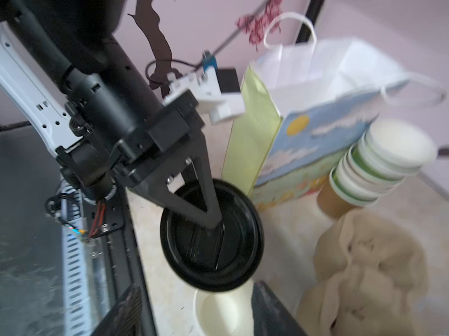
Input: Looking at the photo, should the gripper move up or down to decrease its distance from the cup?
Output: Down.
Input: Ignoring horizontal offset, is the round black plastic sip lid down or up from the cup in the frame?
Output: Up.
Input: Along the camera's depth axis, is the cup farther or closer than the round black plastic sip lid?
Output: Farther.
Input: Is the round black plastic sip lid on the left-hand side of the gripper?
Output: No.
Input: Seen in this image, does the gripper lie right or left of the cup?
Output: Left.
